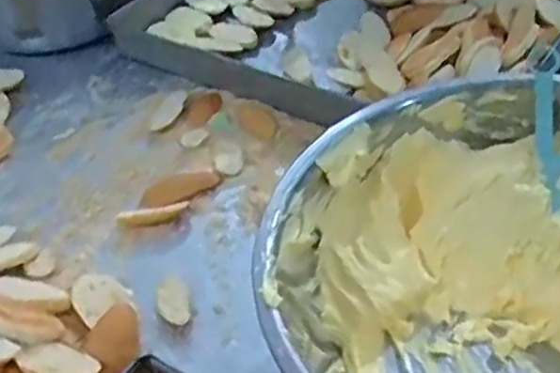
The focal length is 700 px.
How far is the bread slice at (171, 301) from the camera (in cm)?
64.8
